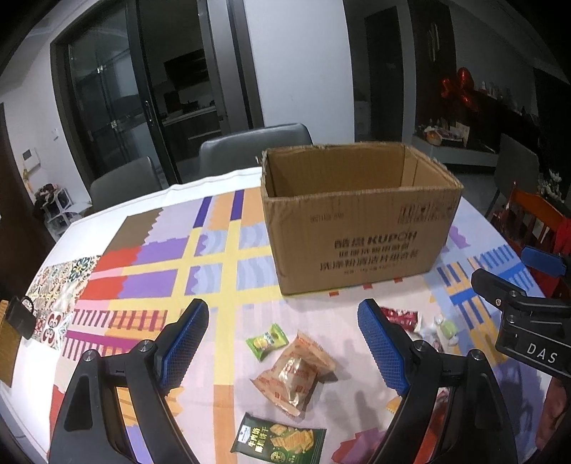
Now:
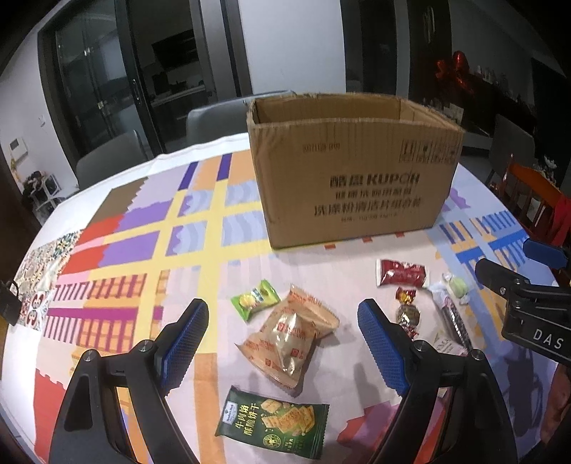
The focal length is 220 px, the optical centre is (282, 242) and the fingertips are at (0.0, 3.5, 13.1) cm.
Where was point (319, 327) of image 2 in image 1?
[320, 368]
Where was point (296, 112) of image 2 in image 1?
[306, 164]
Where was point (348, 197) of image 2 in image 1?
[351, 255]
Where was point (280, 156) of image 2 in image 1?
[290, 225]
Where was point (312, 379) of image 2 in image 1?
[313, 409]
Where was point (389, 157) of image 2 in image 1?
[388, 221]
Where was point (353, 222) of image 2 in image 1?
[354, 274]
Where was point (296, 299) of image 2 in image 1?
[302, 343]
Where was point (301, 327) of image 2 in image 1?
[305, 369]
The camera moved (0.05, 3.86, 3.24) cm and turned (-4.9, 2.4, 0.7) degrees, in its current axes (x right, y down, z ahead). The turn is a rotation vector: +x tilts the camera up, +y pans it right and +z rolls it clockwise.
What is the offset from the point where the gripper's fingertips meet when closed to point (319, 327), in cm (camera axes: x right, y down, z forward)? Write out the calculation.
Same point in image 1: (320, 368)
Lens distortion: too large to triangulate
Depth by eye: about 16.5 cm
Right of the camera: about 2.9 cm
Down from the camera: about 6.8 cm
Offset = (right, down, depth) - fingertips = (2.9, 6.8, 16.5) - (0.0, 3.5, 13.1) = (2.9, 3.3, 3.4) cm
Would closing now pinch that exact spot? no
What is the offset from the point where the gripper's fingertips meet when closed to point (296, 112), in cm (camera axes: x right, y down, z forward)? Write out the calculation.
Same point in image 1: (306, 164)
Lens distortion: too large to triangulate
Depth by eye: about 27.1 cm
Right of the camera: about 2.0 cm
Down from the camera: about -18.3 cm
Offset = (right, down, depth) - fingertips = (2.0, -18.3, 27.1) - (0.0, 3.5, 13.1) = (2.0, -21.8, 14.0) cm
Would closing now pinch that exact spot? no
